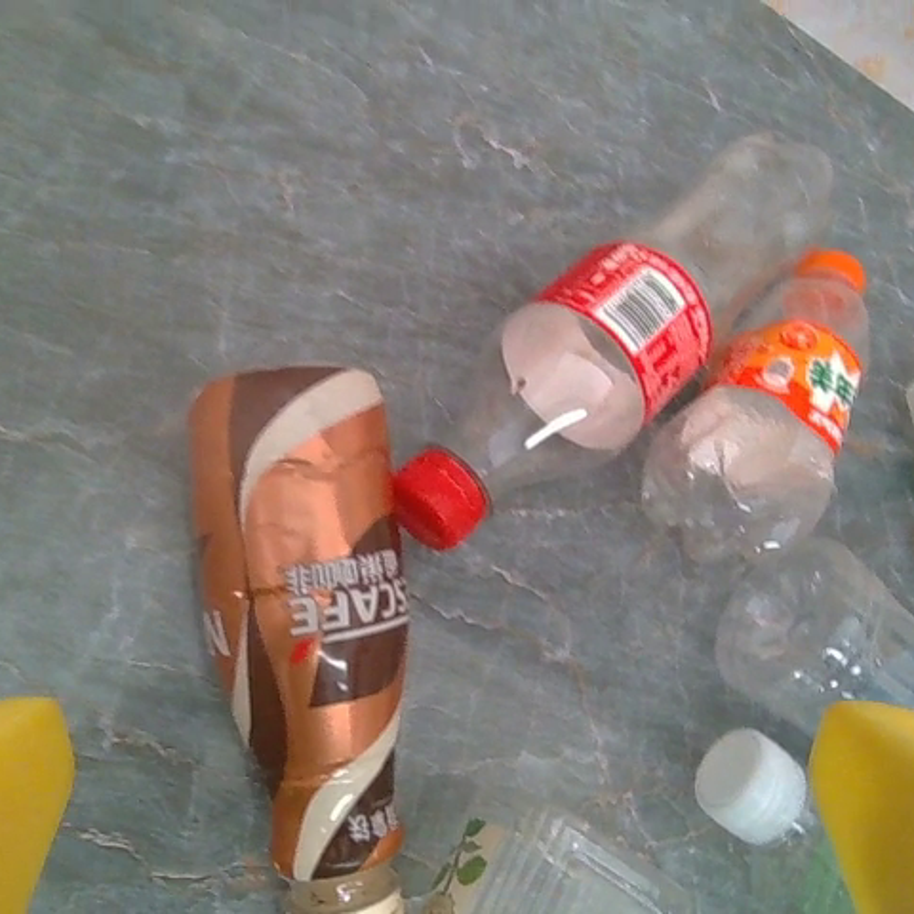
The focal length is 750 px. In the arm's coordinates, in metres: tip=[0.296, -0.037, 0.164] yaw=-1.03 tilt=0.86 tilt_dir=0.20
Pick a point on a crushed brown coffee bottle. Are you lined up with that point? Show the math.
Crushed brown coffee bottle: at (303, 610)
Going straight down, the gripper lands at: (290, 732)
Error right in the image ≈ 0.000 m
Error up in the image ≈ 0.029 m
Image right, in the arm's axes = (cos(yaw), sin(yaw)) = (cos(-1.03), sin(-1.03)) = (0.515, -0.857)
Image up, in the arm's axes = (-sin(yaw), cos(yaw)) = (0.857, 0.515)
Move = error right * image right + error up * image up = 0.000 * (0.515, -0.857) + 0.029 * (0.857, 0.515) = (0.025, 0.015) m
Goal = tip + move = (0.296, -0.037) + (0.025, 0.015) = (0.321, -0.022) m
Length of the move = sqrt(0.025^2 + 0.015^2) = 0.029 m
Lined up (within 0.02 m)? 0.029 >= 0.02, so no
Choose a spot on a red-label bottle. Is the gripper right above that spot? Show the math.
Red-label bottle: at (631, 334)
Going straight down, the gripper lands at: (290, 732)
Error right in the image ≈ 0.101 m
Error up in the image ≈ 0.122 m
Image right, in the arm's axes = (cos(yaw), sin(yaw)) = (cos(-1.03), sin(-1.03)) = (0.515, -0.857)
Image up, in the arm's axes = (-sin(yaw), cos(yaw)) = (0.857, 0.515)
Move = error right * image right + error up * image up = 0.101 * (0.515, -0.857) + 0.122 * (0.857, 0.515) = (0.157, -0.024) m
Goal = tip + move = (0.296, -0.037) + (0.157, -0.024) = (0.453, -0.061) m
Length of the move = sqrt(0.157^2 + (-0.024)^2) = 0.159 m
Lined up (within 0.02 m)? 0.159 >= 0.02, so no
